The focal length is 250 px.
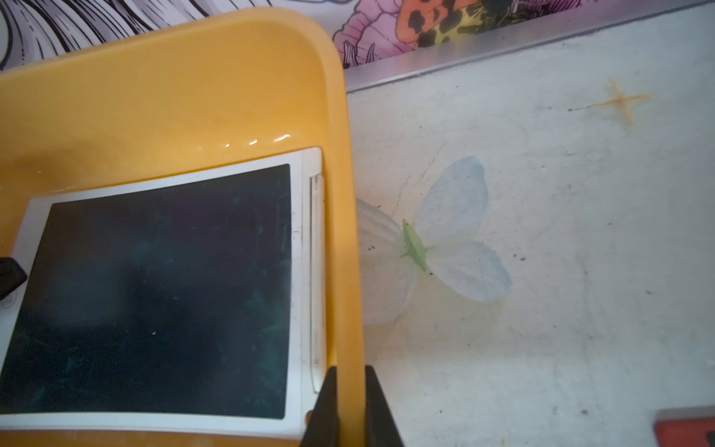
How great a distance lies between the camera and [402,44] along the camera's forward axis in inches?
8.06

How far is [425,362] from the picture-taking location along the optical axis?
13.5 centimetres

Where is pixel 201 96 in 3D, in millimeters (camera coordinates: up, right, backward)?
(75, -88, -147)

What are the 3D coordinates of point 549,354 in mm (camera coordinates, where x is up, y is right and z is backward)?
(-56, 100, -125)

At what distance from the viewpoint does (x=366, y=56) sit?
0.209 m

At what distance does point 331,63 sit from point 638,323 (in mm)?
182

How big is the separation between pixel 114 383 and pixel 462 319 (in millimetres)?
202

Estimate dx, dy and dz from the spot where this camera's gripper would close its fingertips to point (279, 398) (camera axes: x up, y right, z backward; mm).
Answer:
(-34, -40, -43)

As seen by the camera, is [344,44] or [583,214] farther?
[344,44]

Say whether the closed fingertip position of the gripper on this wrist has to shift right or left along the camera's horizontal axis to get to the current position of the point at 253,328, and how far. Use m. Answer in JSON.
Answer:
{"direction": "left", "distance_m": 0.057}

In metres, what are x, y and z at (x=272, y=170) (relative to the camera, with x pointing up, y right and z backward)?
(0.039, -0.052, -0.166)

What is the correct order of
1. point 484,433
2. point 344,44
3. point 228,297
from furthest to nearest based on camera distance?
1. point 344,44
2. point 228,297
3. point 484,433

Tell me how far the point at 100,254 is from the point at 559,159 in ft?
0.986

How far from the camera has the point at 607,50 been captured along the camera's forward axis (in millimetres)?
160

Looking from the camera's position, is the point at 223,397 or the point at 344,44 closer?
the point at 223,397

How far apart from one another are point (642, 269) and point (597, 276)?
21 mm

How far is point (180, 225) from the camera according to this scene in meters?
0.166

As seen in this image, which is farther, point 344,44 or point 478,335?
point 344,44

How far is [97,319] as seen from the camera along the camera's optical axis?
157 millimetres

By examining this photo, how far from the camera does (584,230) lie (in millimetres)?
136

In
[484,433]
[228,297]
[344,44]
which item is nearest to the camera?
[484,433]

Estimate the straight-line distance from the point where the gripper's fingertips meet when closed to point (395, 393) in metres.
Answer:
0.053

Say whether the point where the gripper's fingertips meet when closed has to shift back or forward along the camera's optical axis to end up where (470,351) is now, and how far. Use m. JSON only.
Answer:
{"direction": "forward", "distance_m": 0.037}

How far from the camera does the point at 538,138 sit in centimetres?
15.3

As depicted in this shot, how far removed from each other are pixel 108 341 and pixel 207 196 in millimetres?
100

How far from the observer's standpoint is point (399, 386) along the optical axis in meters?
0.134

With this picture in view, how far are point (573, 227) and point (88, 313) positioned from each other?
0.968 ft
